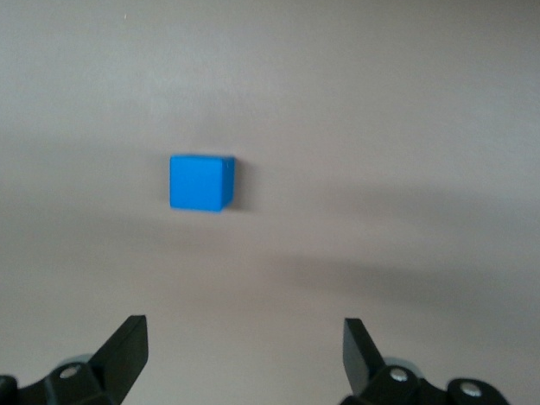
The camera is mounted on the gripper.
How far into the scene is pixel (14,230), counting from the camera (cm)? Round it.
Roughly 38 cm from the viewpoint.

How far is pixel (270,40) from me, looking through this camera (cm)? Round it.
31 cm from the camera.

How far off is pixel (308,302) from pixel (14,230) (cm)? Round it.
Roughly 35 cm in a straight line.

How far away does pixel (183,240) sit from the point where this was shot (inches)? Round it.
I'd say 14 in.

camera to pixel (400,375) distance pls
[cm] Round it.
It's 10 cm away.

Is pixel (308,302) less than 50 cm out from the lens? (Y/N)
Y

